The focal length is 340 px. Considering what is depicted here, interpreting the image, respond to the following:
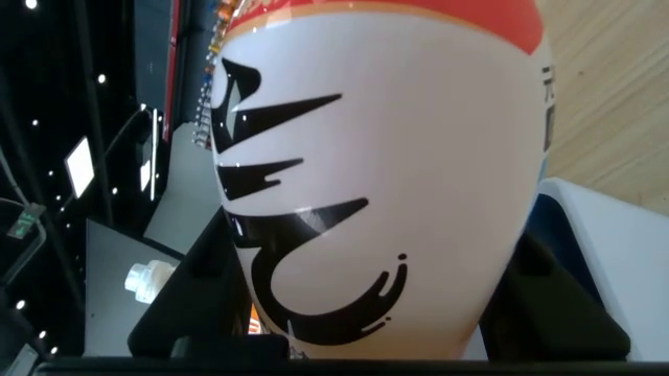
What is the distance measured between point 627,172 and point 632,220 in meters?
0.063

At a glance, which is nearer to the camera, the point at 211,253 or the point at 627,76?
the point at 211,253

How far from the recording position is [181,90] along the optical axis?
1.930 metres

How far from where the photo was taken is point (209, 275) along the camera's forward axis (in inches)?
3.31

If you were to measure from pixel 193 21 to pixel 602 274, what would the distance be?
1.961m

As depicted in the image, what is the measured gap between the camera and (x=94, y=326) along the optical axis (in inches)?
28.40

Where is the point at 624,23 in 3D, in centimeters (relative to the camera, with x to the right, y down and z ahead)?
(16.2, -9.3, 19.0)

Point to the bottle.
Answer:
(376, 178)

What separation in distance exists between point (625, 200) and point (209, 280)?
0.188 meters

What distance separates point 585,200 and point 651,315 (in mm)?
38

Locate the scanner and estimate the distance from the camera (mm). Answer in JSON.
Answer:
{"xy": [617, 245], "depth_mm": 108}

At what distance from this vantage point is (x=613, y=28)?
19.6 centimetres

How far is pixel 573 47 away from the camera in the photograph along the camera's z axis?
219mm

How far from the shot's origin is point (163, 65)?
1934 millimetres

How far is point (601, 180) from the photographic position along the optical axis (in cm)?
17.7

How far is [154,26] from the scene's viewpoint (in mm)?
1793

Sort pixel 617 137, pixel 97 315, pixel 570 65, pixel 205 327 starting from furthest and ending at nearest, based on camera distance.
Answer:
pixel 97 315, pixel 570 65, pixel 617 137, pixel 205 327

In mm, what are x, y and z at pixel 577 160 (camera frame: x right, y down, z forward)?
(139, -17, 193)

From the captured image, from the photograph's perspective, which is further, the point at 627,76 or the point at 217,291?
the point at 627,76
